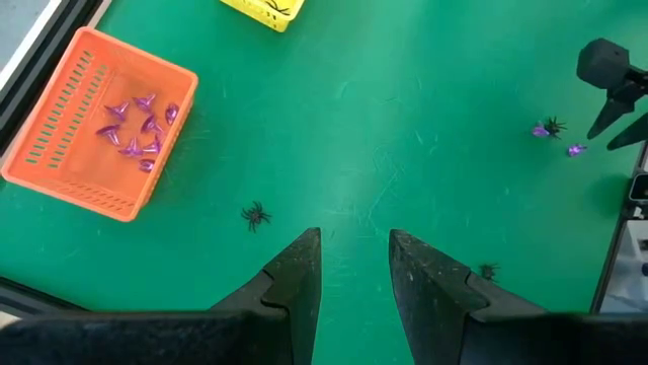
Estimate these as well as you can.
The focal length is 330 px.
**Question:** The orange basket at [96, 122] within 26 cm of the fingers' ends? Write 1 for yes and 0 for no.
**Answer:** 0

